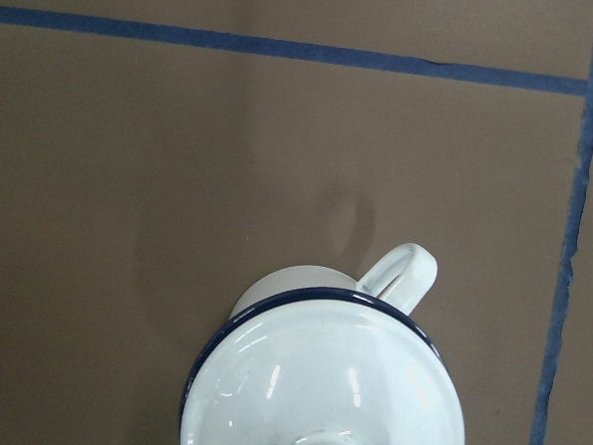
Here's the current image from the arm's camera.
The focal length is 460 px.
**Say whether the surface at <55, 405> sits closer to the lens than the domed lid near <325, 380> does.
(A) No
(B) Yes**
A

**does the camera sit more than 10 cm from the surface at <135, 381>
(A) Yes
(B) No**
A

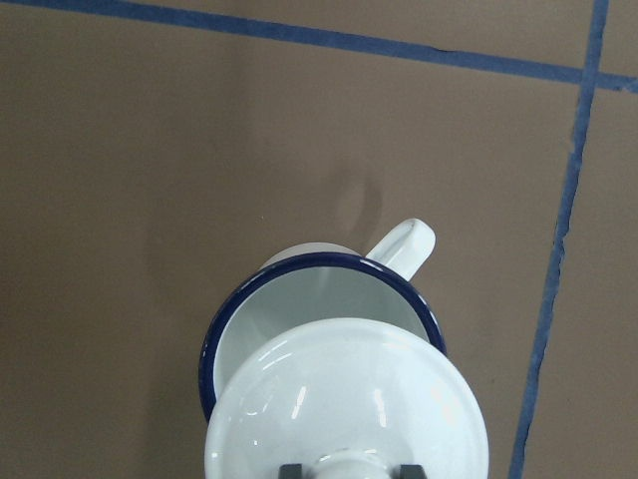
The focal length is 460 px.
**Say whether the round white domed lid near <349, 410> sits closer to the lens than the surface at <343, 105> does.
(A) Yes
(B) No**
A

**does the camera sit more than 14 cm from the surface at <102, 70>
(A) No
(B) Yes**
B

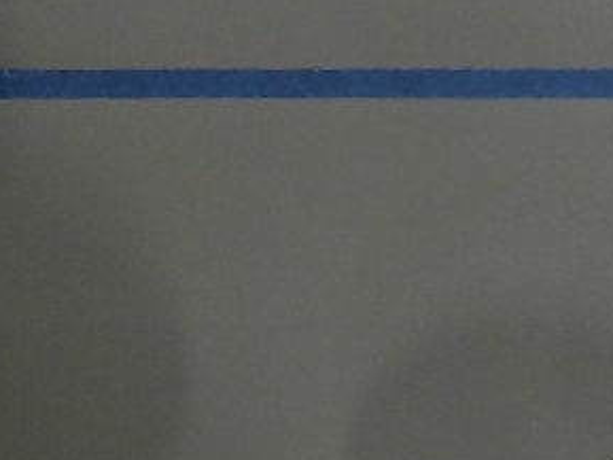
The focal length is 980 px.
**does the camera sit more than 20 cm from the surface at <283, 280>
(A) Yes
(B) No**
A

